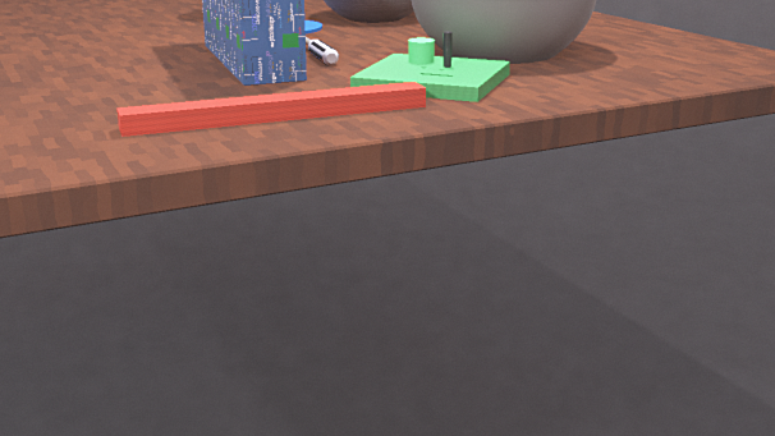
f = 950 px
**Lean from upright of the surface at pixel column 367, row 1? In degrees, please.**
31

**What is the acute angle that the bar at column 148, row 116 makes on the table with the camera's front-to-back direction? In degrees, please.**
70

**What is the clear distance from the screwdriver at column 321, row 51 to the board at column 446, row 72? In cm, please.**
6

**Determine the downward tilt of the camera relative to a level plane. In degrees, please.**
21

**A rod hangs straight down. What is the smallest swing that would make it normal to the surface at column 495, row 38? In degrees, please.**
58

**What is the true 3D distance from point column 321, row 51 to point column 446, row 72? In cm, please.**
16

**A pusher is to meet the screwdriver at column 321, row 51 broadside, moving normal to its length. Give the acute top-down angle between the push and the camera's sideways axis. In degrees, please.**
19

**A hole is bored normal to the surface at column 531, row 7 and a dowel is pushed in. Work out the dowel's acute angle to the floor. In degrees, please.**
5

